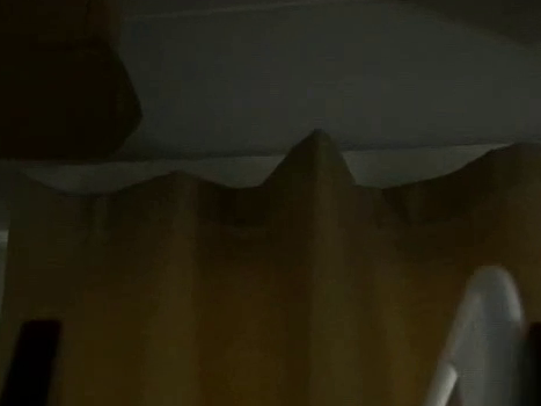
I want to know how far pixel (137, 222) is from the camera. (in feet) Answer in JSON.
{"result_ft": 5}

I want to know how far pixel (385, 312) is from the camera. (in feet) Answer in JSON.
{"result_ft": 4}

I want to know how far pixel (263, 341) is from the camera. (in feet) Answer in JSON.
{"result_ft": 4}

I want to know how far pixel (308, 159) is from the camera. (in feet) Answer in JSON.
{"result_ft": 4}

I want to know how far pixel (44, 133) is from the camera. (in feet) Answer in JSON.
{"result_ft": 4}

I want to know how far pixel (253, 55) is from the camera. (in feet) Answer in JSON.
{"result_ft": 6}

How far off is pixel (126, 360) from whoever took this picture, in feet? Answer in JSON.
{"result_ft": 4}

